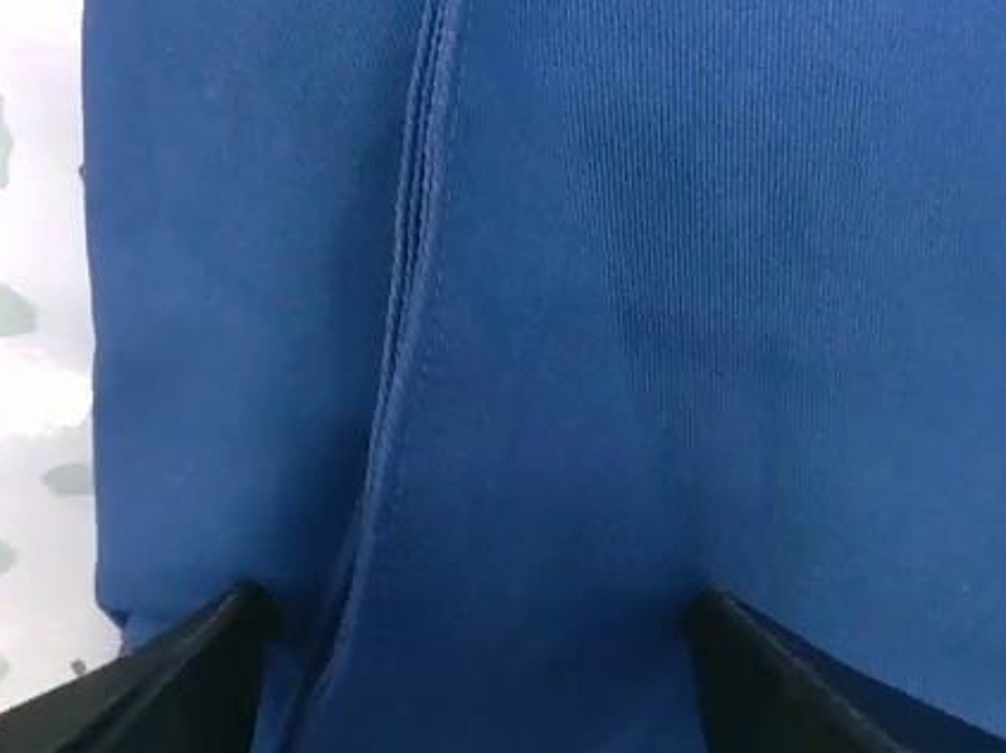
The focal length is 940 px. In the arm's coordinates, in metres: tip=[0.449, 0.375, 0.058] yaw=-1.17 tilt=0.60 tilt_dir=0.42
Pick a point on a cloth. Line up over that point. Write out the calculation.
Cloth: pixel (570, 270)
Going straight down, the gripper lands at: (477, 613)
Error right in the picture: about 0.013 m
Error up in the picture: about 0.053 m
Picture right, in the arm's axes = (cos(yaw), sin(yaw)) = (cos(-1.17), sin(-1.17)) = (0.390, -0.921)
Picture up, in the arm's axes = (-sin(yaw), cos(yaw)) = (0.921, 0.390)
Move = error right * picture right + error up * picture up = 0.013 * (0.390, -0.921) + 0.053 * (0.921, 0.390) = (0.054, 0.009) m
New position = tip + move = (0.449, 0.375) + (0.054, 0.009) = (0.503, 0.384) m
Distance to move = sqrt(0.054^2 + 0.009^2) = 0.055 m
Lined up before the move (within 0.02 m)? 0.055 >= 0.02, so no
